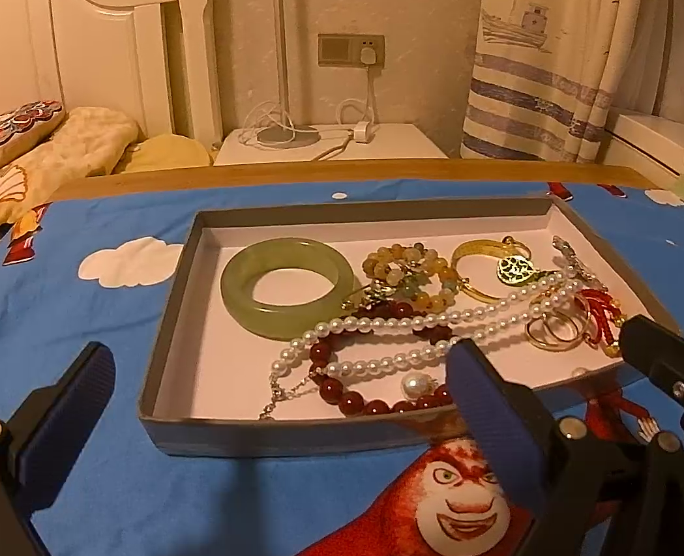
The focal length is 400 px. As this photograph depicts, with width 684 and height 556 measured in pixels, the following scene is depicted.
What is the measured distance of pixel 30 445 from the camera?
0.057m

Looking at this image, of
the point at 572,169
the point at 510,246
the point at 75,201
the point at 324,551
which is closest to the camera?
the point at 324,551

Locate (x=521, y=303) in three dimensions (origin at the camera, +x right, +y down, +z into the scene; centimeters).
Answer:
(11.2, 1.8, 23.2)

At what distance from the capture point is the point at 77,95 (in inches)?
32.60

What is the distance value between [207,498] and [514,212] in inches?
11.55

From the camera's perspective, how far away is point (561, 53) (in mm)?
633

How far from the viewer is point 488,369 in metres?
0.099

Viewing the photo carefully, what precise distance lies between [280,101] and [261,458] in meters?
0.941

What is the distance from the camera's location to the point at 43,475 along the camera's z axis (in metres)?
0.059

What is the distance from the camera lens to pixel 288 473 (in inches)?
6.20

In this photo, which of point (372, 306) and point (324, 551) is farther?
point (372, 306)

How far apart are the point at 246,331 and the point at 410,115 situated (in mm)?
985

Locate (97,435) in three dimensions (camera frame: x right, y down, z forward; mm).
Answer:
(-112, 80, 156)

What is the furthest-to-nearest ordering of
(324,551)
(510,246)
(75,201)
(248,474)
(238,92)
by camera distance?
1. (238,92)
2. (75,201)
3. (510,246)
4. (248,474)
5. (324,551)

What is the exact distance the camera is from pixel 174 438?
0.146 meters

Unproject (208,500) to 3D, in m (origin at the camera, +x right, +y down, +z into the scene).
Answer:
(-0.051, 0.095, 0.143)

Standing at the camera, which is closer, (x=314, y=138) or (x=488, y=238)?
(x=488, y=238)

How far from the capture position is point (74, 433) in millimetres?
74

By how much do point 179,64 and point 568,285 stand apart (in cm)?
99.7

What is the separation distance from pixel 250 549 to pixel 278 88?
3.352 ft

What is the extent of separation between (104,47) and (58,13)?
0.181m

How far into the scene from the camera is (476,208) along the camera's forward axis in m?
0.301

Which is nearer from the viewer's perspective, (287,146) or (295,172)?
(295,172)
